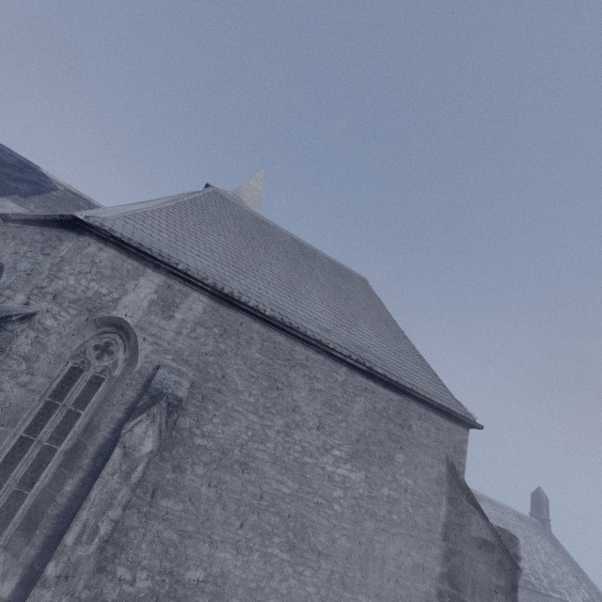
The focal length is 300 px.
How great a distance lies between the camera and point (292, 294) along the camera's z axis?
7969 mm

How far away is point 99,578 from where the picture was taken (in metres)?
4.42

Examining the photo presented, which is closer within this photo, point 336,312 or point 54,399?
point 54,399

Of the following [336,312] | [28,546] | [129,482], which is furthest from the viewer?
[336,312]

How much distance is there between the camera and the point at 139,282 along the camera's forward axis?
587 cm

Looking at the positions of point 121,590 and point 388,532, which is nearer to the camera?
point 121,590

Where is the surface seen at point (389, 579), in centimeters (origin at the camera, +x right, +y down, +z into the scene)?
(175, 551, 594)

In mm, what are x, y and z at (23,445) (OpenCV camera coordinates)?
(-4394, 2282, 4758)

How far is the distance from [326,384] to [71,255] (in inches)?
222

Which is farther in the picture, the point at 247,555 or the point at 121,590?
the point at 247,555

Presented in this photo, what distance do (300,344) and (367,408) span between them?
2133 millimetres

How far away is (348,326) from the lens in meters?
8.27

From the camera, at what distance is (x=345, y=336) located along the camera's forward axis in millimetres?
7758

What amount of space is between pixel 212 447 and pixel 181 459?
536 millimetres

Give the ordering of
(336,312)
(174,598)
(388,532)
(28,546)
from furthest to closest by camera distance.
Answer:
(336,312)
(388,532)
(174,598)
(28,546)

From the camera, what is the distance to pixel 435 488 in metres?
6.93

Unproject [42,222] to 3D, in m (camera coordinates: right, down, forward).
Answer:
(-5.20, -1.58, 6.06)

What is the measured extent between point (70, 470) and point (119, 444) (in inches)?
59.7

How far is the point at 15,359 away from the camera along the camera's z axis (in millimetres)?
4812

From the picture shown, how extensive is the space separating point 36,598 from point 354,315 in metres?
7.84

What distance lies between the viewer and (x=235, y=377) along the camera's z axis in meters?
6.00

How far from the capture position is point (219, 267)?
23.3ft

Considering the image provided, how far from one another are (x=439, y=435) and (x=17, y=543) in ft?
26.5
